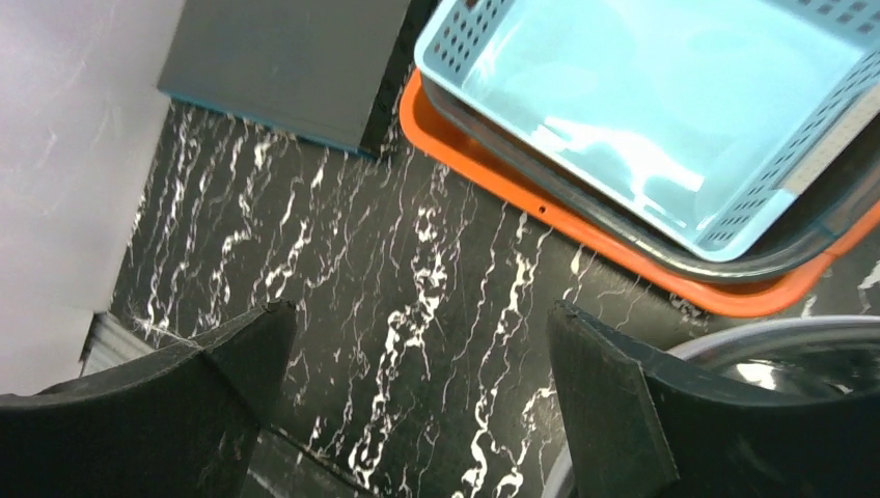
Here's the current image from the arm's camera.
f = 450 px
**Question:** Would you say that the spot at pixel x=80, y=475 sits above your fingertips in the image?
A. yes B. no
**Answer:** B

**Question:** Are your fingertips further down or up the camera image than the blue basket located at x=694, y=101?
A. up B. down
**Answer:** B

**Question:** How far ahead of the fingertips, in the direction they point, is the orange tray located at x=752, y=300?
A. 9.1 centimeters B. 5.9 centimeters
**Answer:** A

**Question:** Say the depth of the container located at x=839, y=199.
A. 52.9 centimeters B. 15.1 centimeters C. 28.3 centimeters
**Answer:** C

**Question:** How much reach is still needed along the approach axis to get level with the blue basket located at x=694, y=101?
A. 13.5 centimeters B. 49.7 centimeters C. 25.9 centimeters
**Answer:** C

